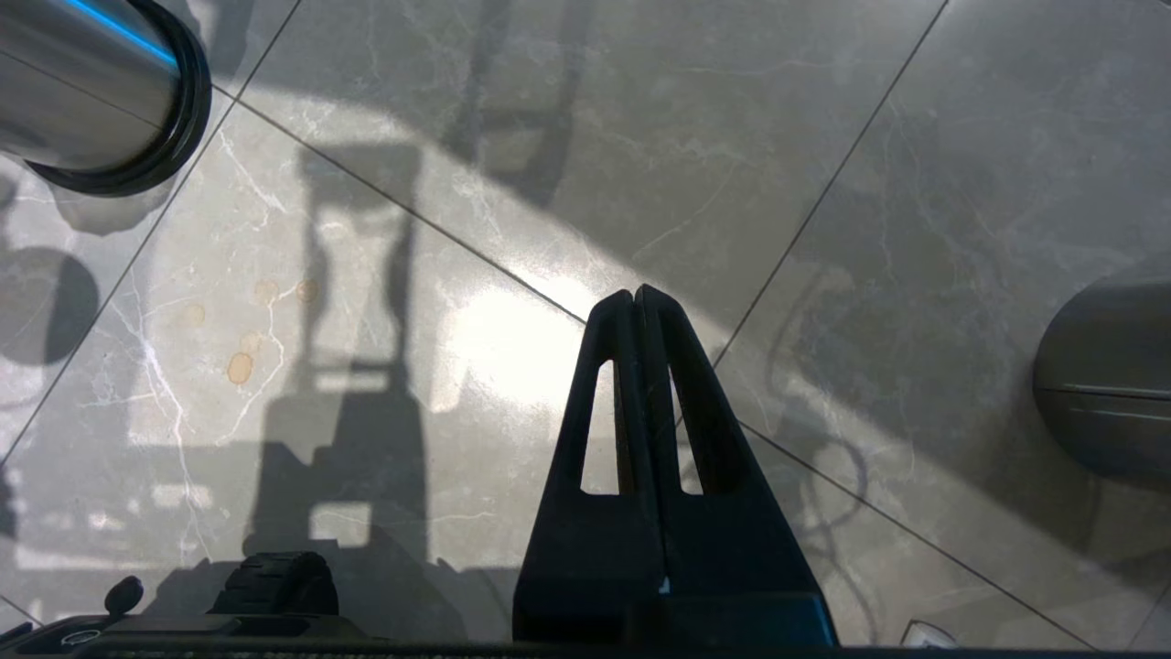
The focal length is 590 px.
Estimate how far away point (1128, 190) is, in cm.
59.3
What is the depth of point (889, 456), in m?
0.594
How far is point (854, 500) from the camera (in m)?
0.594
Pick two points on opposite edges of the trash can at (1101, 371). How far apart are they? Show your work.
True size: about 19.0 cm
Endpoints: (1101, 280), (1101, 474)
Size in the image = 474 - 280 = 194 px
